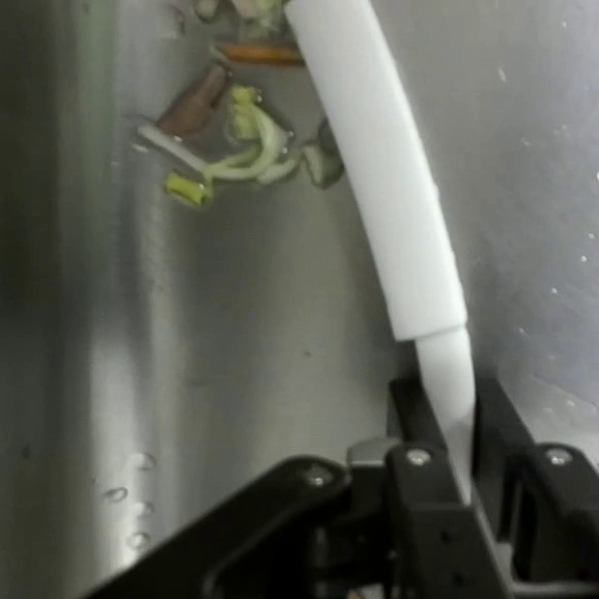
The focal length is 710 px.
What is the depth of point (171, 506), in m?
0.196
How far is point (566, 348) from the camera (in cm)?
16.7
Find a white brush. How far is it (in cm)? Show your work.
Position in the image: (386, 174)
Opposite edges: (372, 253), (446, 228)
Apparent span = sqrt((446 - 372)^2 + (253 - 228)^2) = 78 px
Actual span: about 1.7 cm
Depth = focal length * actual span / apparent span = 710 * 1.7 / 78 = 15.5 cm
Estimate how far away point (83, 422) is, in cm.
18.9
